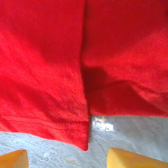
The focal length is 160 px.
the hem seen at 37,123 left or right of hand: left
